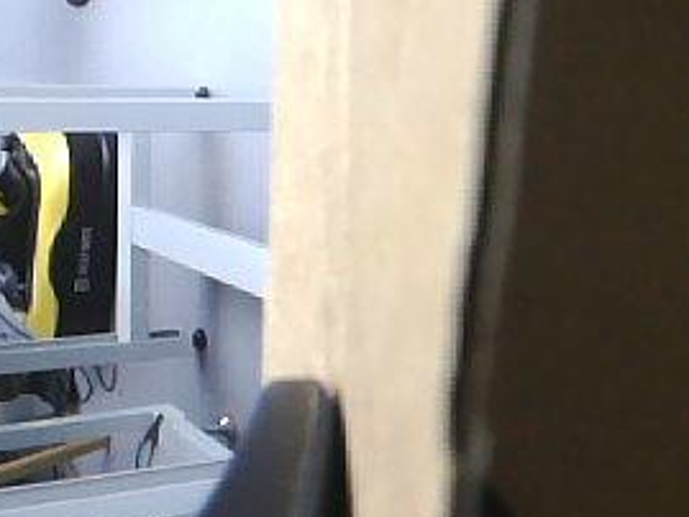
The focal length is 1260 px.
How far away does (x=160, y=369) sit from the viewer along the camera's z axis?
291.7 centimetres

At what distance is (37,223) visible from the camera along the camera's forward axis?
2.989 meters

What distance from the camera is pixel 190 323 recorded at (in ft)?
9.112

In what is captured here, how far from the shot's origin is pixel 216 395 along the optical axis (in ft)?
8.750

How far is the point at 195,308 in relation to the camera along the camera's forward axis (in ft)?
8.997
